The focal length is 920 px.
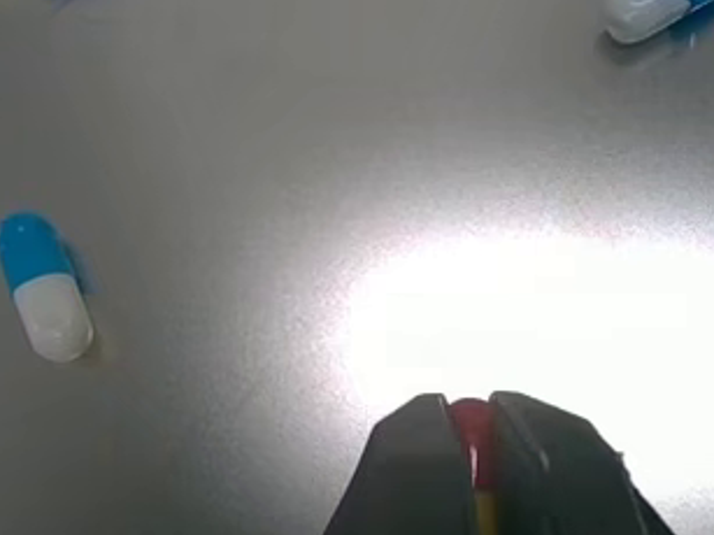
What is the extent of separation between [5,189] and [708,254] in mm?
91

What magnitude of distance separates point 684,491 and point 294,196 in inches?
2.32

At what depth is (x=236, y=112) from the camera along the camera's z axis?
4.89 inches

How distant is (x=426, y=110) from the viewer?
121mm

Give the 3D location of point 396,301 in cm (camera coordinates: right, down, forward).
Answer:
(0.5, 0.4, 11.1)

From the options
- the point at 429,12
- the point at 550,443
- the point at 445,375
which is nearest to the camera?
the point at 550,443

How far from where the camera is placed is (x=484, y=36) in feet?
0.407

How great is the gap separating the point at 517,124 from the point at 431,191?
0.048ft

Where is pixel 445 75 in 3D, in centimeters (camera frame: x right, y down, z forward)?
(1.2, -2.5, 12.2)

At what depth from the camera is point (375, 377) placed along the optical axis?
4.23 inches

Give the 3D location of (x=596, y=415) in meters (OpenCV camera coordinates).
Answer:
(0.028, 0.017, 0.103)

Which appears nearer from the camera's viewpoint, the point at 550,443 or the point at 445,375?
the point at 550,443

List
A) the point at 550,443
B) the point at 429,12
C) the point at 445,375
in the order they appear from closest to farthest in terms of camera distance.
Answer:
the point at 550,443, the point at 445,375, the point at 429,12

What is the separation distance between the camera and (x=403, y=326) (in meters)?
0.110

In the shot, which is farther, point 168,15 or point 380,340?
point 168,15

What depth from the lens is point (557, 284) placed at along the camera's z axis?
109 millimetres

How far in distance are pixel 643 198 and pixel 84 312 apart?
7.0cm

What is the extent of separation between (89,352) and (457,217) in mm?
48

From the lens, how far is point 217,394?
0.109m

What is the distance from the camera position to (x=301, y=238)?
0.379ft

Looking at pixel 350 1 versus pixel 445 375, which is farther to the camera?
pixel 350 1

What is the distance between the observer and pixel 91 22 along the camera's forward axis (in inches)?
5.26
